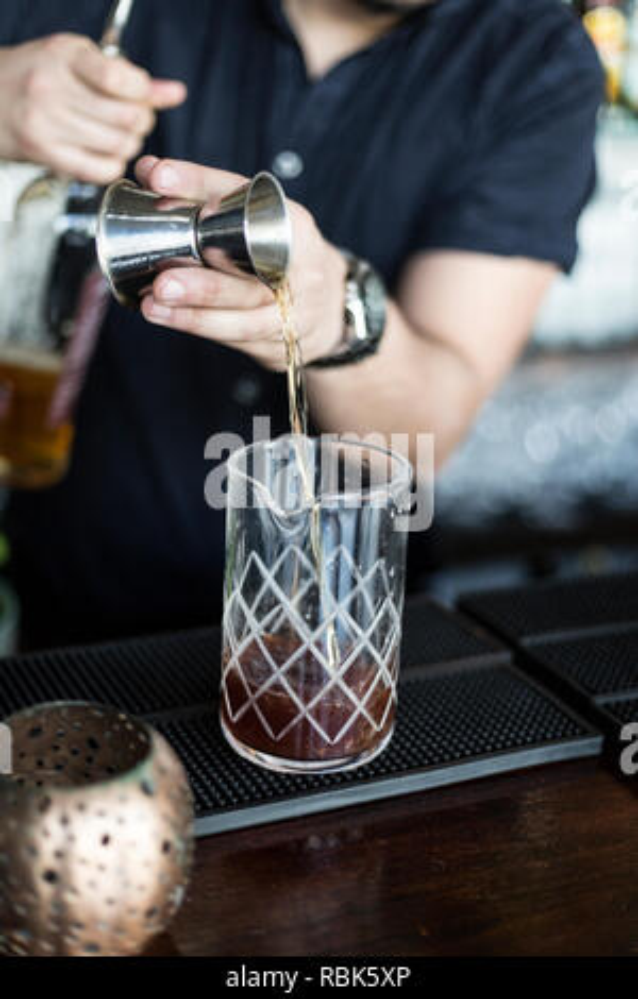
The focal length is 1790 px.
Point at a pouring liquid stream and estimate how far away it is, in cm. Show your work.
Pixel: (300, 434)
Endpoints: (283, 281), (334, 672)
Apparent span = √((334 - 283)² + (672 - 281)²) = 394 px
Real span ≈ 21.8 cm
Depth = focal length × real span / apparent span = 1790 × 21.8 / 394 = 99.0 cm
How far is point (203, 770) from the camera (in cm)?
91.2
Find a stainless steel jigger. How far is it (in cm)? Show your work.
Pixel: (192, 234)
Endpoints: (98, 243), (290, 228)
Apparent span = √((290 - 98)² + (243 - 228)²) = 193 px
Real span ≈ 9.4 cm
Depth = focal length × real span / apparent span = 1790 × 9.4 / 193 = 87.2 cm
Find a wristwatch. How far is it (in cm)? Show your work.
Pixel: (360, 315)
Endpoints: (349, 362), (371, 264)
Apparent span = √((371 - 349)² + (362 - 264)²) = 100 px
Real span ≈ 6.2 cm
Depth = focal length × real span / apparent span = 1790 × 6.2 / 100 = 111.0 cm
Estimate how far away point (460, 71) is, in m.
1.35
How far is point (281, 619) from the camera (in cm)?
89.5
